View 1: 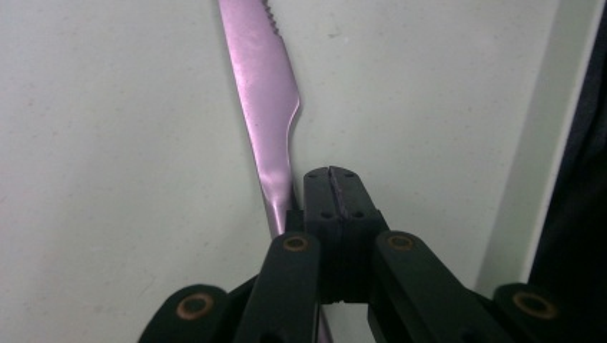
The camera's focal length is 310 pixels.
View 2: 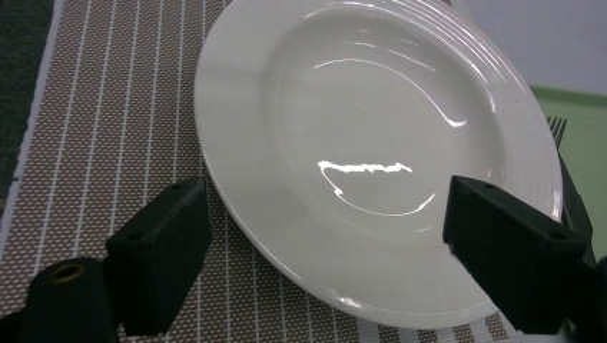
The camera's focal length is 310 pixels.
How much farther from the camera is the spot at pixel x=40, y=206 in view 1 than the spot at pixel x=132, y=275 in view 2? 1.7 in.
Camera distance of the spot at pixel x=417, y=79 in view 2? 8.5 in.
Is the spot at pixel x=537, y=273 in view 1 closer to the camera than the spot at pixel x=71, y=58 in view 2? Yes.
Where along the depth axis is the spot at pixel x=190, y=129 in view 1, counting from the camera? 4.4 in.
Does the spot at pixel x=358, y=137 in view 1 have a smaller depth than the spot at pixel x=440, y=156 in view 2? Yes.
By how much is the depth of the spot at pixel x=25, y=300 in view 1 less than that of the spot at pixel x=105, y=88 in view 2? 2.3 in.
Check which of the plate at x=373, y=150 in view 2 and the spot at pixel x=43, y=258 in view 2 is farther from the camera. The plate at x=373, y=150 in view 2.
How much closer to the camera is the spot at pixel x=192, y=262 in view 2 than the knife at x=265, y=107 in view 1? 1.3 in.
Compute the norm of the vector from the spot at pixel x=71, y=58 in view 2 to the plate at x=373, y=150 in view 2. 6.8 in.
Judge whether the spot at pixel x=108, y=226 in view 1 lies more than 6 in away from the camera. No.
